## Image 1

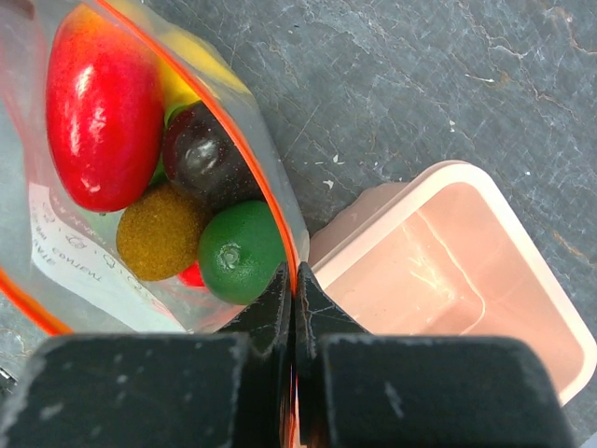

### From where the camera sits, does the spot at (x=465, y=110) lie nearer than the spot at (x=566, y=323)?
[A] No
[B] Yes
A

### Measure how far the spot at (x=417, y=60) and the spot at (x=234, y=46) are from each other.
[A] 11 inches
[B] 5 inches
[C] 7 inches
C

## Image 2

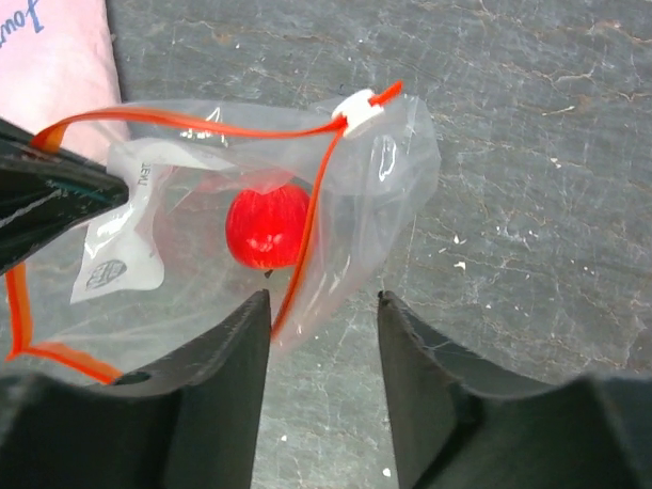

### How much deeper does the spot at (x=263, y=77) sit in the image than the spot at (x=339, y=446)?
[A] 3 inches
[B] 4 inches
A

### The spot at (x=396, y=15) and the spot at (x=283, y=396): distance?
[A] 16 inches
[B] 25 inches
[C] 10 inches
A

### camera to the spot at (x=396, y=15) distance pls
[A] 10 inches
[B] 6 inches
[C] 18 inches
C

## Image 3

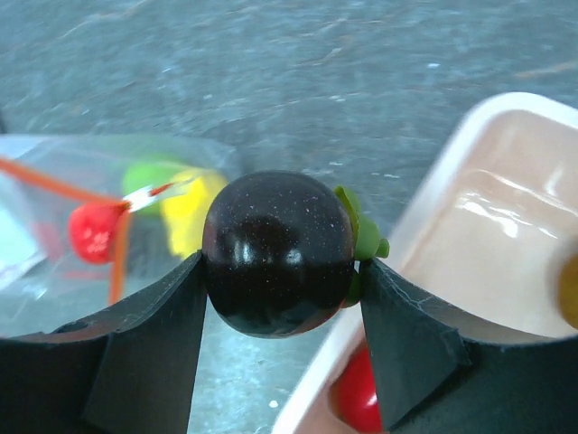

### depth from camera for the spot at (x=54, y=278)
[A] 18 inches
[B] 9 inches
A

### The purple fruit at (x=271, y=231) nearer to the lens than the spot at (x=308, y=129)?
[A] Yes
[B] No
A

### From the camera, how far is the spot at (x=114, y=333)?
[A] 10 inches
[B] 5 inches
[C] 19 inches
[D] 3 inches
D

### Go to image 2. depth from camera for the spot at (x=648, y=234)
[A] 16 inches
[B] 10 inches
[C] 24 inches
A

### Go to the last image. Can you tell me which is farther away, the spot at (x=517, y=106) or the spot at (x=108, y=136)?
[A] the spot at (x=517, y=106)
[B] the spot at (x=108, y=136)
B

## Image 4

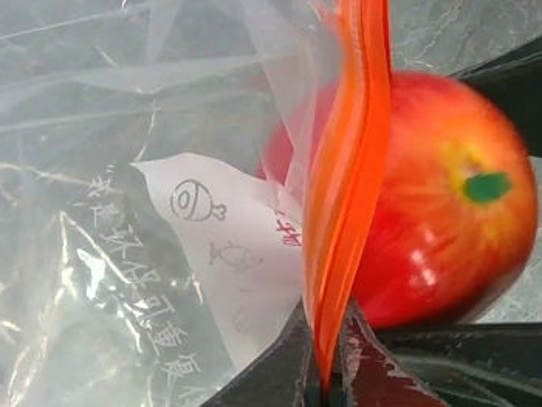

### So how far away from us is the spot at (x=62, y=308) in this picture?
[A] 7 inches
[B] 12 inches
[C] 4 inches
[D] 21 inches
B

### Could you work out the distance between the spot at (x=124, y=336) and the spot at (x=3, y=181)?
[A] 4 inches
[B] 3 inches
A

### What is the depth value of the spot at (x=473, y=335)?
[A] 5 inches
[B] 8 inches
A

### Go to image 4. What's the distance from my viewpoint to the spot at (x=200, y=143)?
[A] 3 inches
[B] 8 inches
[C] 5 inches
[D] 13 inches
D

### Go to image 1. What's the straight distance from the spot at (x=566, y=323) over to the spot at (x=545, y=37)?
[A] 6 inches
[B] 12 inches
B

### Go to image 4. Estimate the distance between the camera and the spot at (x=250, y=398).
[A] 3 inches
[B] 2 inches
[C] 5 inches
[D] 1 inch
A

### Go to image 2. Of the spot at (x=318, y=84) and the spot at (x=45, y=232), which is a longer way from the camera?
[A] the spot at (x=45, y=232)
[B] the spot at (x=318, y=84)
B

